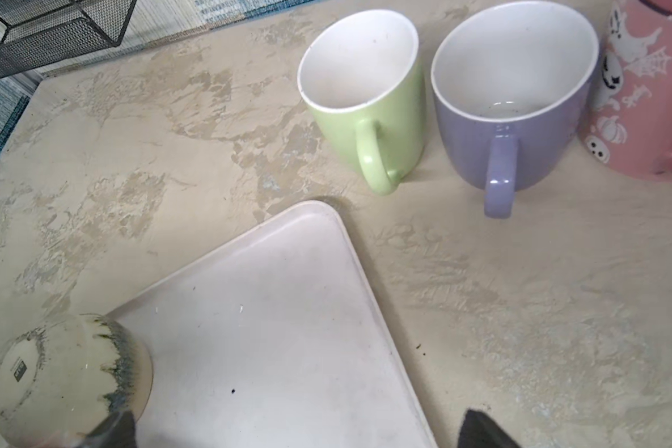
Q1. Asked which side of the green mug seen at (358, 75) the lilac mug seen at (514, 63) is on, which answer would be a lie, right or left?
A1. Left

Q2. If the photo is rotated 180 degrees, on which side of the green mug seen at (358, 75) does the lilac mug seen at (514, 63) appear, left or right?
A2. Left

